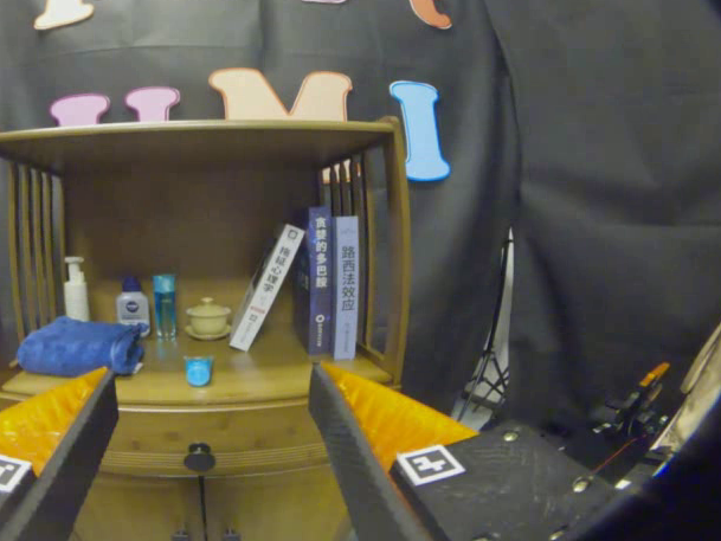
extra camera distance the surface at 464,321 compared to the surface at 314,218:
59 cm.
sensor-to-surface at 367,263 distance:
60 cm.
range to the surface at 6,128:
55 cm.
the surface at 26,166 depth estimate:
41 cm.
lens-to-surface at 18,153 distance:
35 cm.
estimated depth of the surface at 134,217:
66 cm.
